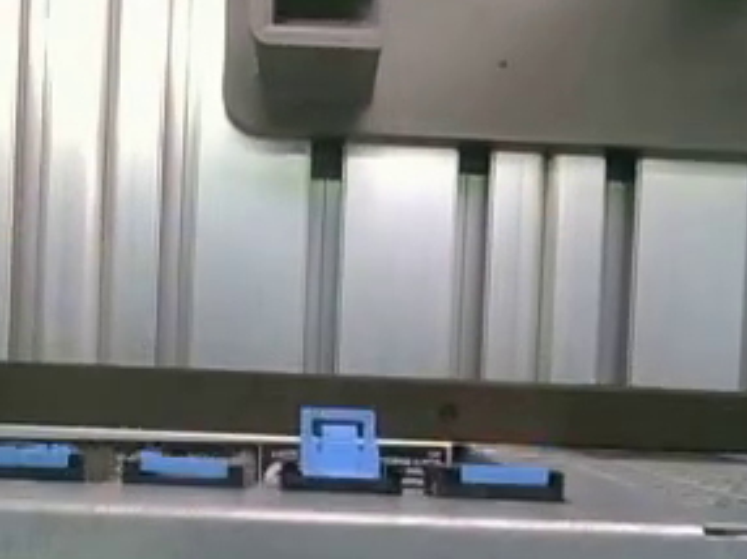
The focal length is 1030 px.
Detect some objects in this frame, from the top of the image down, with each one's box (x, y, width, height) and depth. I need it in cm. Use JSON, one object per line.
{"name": "blue plastic clip", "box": [300, 407, 81, 74], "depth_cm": 14.2}
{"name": "blue plastic clip", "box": [136, 449, 96, 34], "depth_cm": 13.2}
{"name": "blue plastic clip", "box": [460, 462, 91, 26], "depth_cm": 13.1}

